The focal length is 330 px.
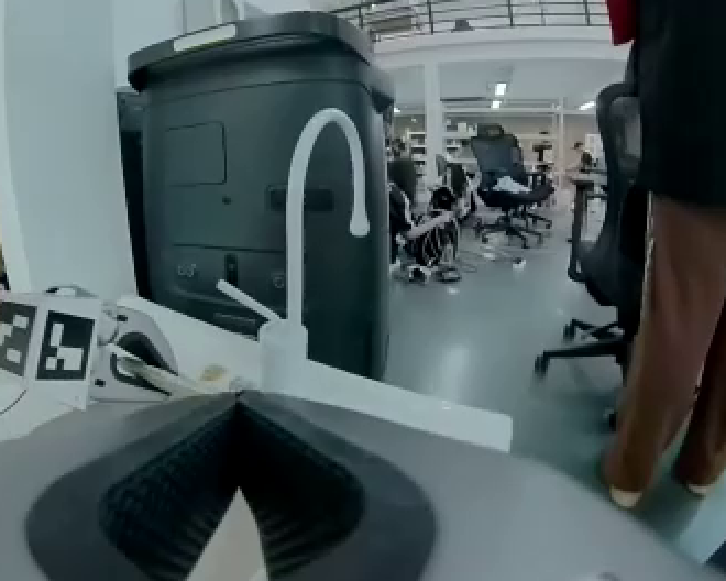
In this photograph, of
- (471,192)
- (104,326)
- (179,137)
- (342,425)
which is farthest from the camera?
(471,192)

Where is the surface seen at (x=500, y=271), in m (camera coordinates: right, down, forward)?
(1.032, -0.119, 2.596)

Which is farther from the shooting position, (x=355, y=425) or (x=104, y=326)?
(x=104, y=326)

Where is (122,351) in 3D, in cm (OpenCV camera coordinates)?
(-22.8, 7.0, 26.9)

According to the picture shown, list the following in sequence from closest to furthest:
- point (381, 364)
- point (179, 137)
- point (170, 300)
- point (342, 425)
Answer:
point (342, 425) < point (179, 137) < point (170, 300) < point (381, 364)

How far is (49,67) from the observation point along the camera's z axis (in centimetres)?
30.9

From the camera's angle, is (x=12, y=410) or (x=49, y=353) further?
(x=12, y=410)

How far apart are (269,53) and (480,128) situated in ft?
11.948

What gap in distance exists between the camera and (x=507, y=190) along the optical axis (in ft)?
10.588

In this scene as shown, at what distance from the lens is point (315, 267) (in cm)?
62.8

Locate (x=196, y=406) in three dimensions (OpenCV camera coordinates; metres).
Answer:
(-0.048, 0.037, 0.092)

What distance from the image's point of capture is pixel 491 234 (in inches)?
137.45

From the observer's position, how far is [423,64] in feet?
15.703

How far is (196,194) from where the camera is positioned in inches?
22.73

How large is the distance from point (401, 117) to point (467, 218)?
2.533m

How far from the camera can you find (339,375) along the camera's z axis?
457 millimetres

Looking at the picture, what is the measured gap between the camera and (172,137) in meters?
0.537

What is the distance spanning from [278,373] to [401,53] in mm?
5890

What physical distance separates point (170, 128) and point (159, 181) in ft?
0.389

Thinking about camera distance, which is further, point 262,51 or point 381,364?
point 381,364

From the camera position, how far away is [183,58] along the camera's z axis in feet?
1.427

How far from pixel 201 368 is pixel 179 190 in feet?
1.225

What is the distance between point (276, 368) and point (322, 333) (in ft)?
1.025
